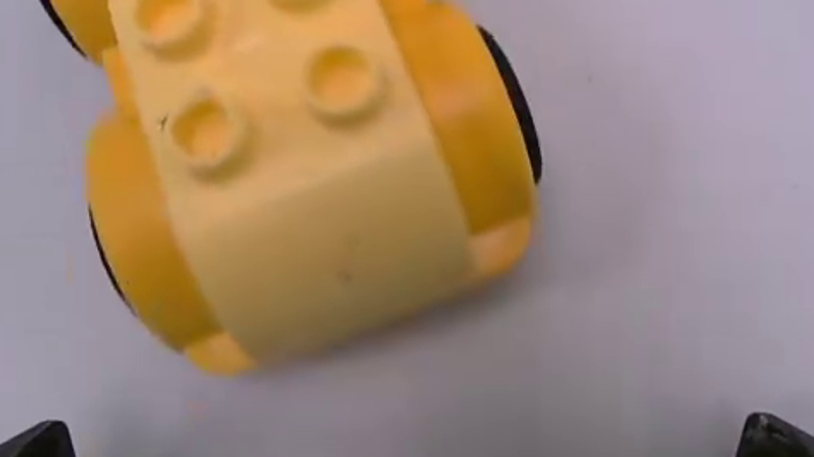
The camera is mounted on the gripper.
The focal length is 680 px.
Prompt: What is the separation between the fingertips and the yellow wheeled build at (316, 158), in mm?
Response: roughly 46 mm

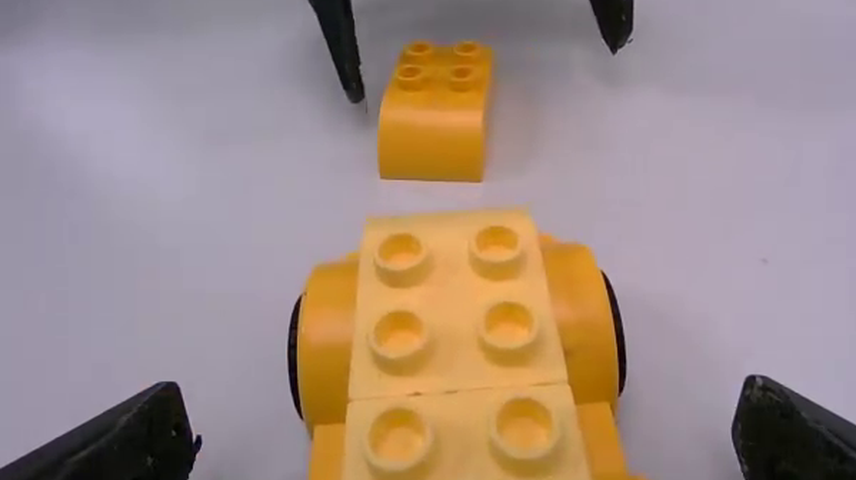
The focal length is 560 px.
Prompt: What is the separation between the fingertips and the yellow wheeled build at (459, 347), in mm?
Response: roughly 18 mm

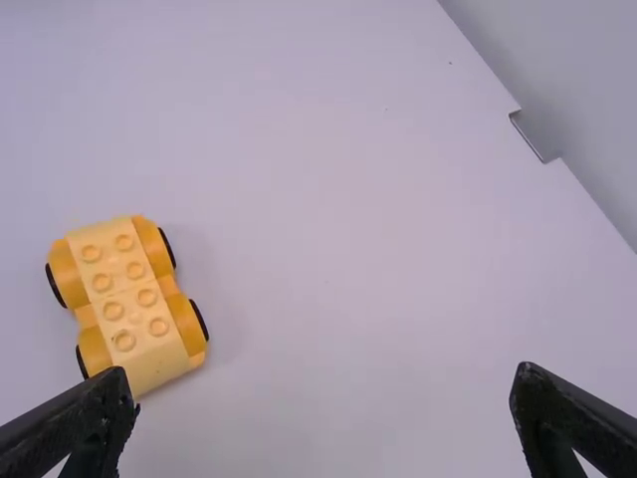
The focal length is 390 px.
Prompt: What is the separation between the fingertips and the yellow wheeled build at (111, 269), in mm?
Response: roughly 142 mm

